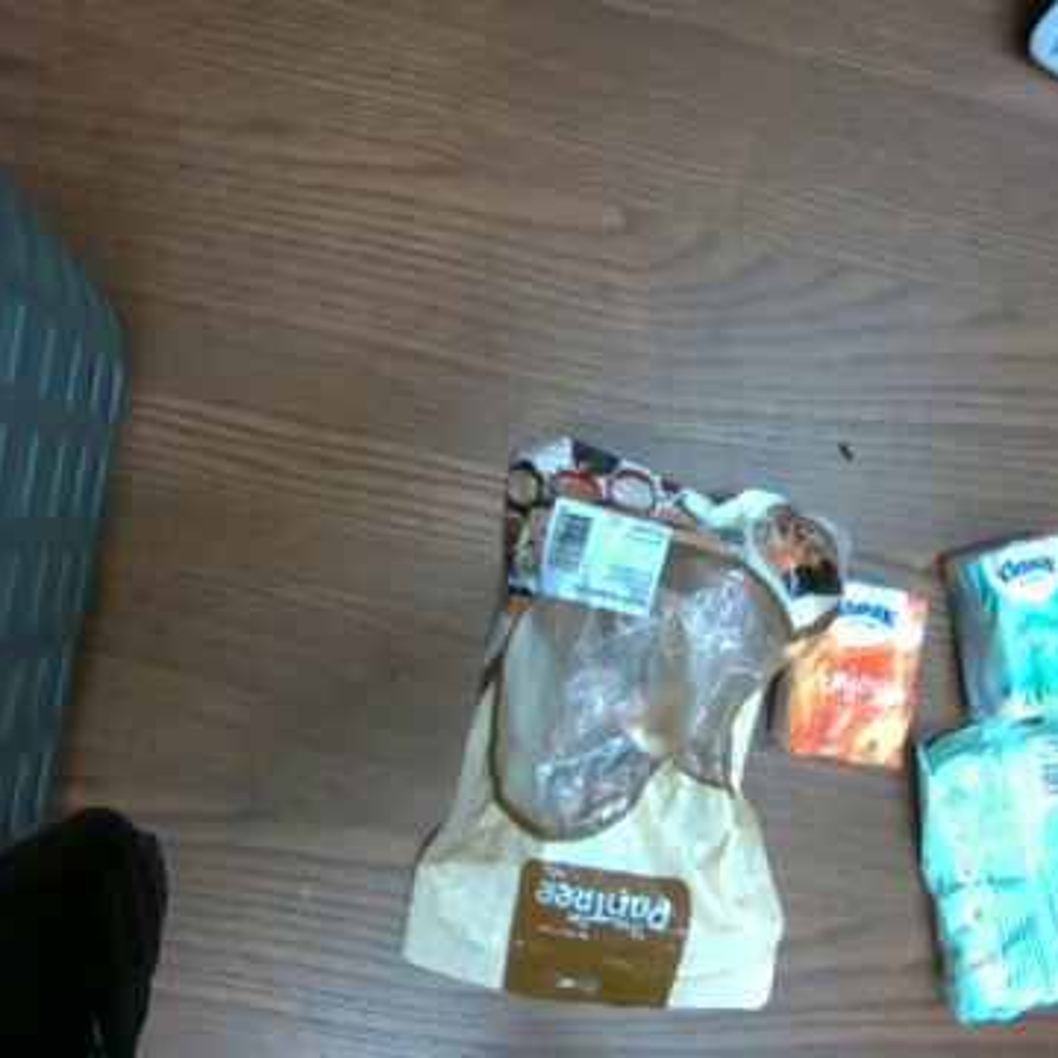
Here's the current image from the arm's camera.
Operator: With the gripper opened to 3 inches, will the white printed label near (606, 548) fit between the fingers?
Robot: yes
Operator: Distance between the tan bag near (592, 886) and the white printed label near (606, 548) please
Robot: Estimated: 5.2 inches.
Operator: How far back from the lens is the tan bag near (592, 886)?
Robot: Maybe 14.8 inches.
